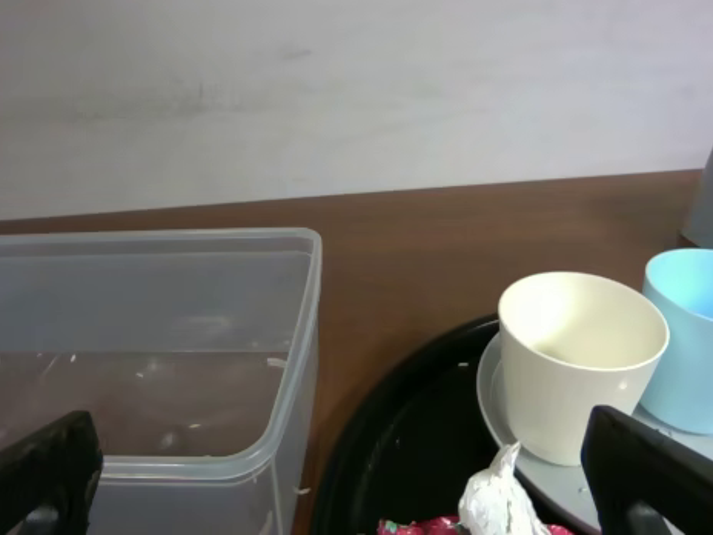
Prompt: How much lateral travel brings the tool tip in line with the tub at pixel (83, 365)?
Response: Left: 20.0 cm

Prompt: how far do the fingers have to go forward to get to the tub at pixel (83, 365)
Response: 23.5 cm

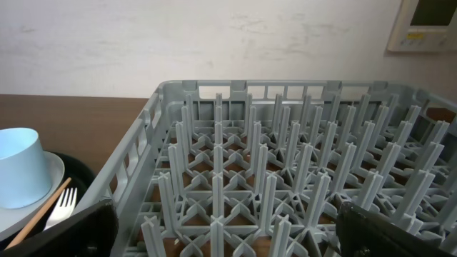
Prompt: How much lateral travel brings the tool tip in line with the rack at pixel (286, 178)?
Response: Right: 8.8 cm

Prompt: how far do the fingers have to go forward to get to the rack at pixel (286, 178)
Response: 21.0 cm

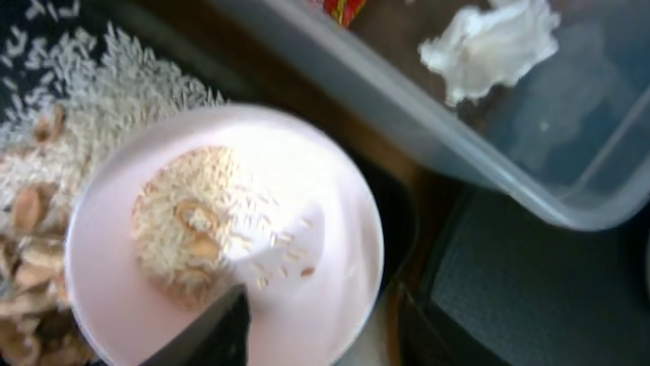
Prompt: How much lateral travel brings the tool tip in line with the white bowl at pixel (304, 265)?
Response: Left: 1.0 cm

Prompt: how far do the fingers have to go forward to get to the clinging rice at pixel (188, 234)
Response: 5.8 cm

